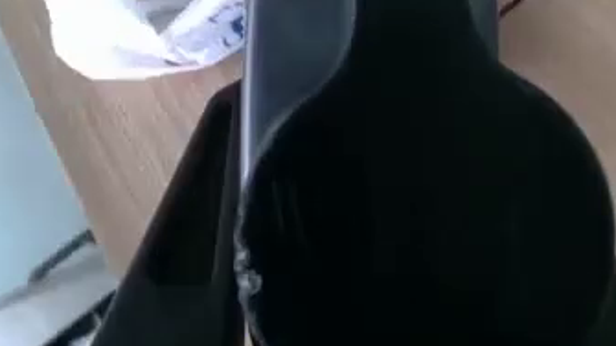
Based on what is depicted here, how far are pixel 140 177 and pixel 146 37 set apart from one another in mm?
99

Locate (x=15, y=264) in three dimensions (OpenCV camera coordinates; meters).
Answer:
(-0.616, 0.191, 1.265)

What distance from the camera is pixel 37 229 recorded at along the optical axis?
4.222ft

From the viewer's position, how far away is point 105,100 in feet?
1.491

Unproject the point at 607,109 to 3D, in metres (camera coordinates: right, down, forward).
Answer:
(0.201, -0.043, 0.408)

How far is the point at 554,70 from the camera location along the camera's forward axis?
423 mm

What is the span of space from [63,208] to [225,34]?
1002 millimetres

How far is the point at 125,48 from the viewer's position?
421 mm

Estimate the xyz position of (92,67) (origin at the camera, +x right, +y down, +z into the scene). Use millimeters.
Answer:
(-153, -76, 421)

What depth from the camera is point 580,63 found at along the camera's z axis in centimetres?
42.2

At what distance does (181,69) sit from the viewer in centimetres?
43.7

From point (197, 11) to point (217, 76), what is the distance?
0.063m

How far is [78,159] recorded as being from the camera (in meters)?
0.438

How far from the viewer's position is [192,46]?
1.374 ft

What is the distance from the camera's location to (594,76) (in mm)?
418
